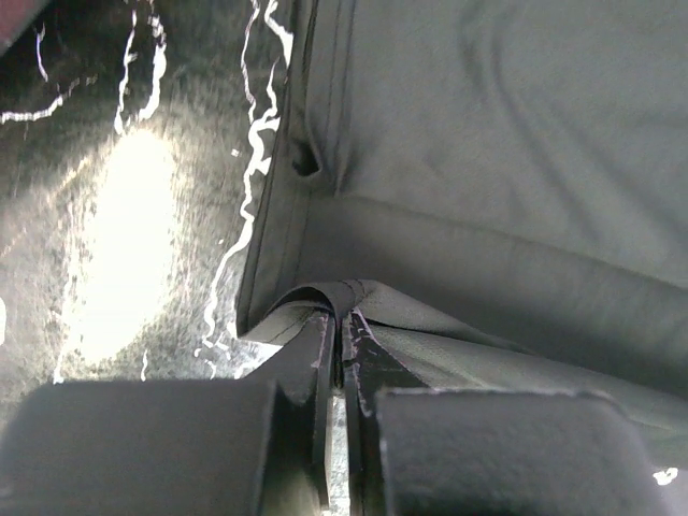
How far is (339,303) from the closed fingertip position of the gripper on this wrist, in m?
0.007

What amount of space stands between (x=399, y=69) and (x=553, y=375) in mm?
169

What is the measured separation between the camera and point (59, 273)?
0.577 feet

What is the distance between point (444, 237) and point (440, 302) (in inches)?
1.29

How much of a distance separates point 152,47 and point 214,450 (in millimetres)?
160

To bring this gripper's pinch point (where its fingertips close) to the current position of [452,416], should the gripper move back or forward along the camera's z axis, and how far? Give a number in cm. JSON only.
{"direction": "back", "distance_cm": 11.1}

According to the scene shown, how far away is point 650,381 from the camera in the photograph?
25.1cm

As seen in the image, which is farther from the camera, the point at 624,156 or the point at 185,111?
the point at 624,156

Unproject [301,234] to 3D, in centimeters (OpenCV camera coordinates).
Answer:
(-2.0, -1.2, 18.8)

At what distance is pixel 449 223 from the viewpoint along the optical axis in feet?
0.65

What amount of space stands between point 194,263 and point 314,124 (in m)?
0.08

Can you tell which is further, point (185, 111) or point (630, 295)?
point (630, 295)

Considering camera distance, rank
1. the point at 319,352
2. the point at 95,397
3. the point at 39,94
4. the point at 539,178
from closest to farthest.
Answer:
the point at 95,397
the point at 319,352
the point at 39,94
the point at 539,178

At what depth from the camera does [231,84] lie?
0.16 meters

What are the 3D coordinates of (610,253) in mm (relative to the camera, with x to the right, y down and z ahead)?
(137, -5, 216)

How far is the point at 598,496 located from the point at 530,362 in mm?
200

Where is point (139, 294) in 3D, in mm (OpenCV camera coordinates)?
(-92, 14, 185)

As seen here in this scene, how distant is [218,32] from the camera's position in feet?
0.51

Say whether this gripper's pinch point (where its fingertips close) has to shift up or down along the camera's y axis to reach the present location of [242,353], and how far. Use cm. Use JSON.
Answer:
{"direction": "down", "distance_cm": 2.5}

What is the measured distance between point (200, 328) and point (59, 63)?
0.12 metres

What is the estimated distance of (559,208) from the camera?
0.20m

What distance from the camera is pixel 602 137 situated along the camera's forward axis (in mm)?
197

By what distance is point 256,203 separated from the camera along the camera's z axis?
181 millimetres

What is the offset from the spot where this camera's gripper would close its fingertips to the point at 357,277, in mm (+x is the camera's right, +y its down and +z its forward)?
(7, -12, 49)

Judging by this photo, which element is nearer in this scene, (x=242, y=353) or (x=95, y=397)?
(x=95, y=397)

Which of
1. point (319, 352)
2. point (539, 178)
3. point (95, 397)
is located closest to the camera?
point (95, 397)

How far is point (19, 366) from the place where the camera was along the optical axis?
0.19 meters
